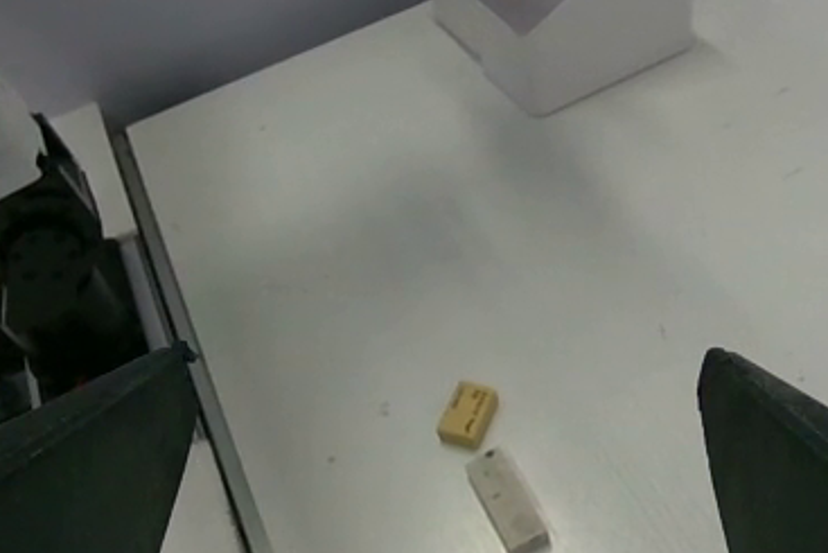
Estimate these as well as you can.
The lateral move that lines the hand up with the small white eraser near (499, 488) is 16 millimeters to the right.
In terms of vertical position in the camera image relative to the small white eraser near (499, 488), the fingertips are further up.
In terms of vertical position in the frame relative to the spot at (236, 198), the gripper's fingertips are further down.
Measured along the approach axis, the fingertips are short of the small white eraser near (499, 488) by 114 millimeters.
